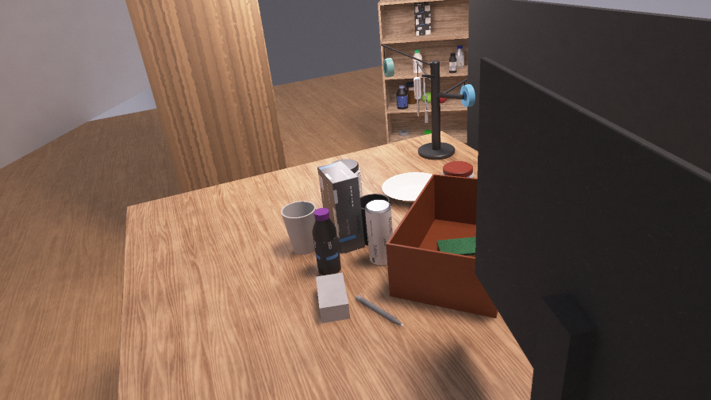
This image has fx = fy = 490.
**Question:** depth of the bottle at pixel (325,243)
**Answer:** 982 millimeters, roughly.

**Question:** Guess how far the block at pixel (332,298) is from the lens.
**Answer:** I'd say 901 millimeters.

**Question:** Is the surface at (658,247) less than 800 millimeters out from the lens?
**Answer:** Yes.

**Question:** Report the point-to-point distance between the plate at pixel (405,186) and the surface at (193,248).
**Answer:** Roughly 571 millimeters in a straight line.

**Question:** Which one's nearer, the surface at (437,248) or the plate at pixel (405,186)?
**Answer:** The surface at (437,248) is closest.

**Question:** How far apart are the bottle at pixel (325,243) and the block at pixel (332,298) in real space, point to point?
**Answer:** Roughly 125 millimeters in a straight line.

